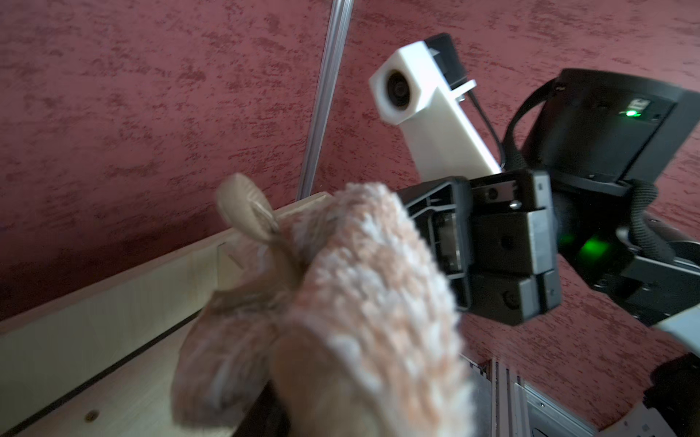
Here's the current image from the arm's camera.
The point at (195, 79) and the point at (302, 165) differ in depth, and the closer of them is the point at (195, 79).
Between the point at (592, 190) and the point at (587, 409), the one that lies farther from the camera is the point at (587, 409).
From the viewpoint of this photo, the point at (563, 64) is 457 millimetres away.
From the point at (563, 64) to the point at (172, 192) it is 765 millimetres.
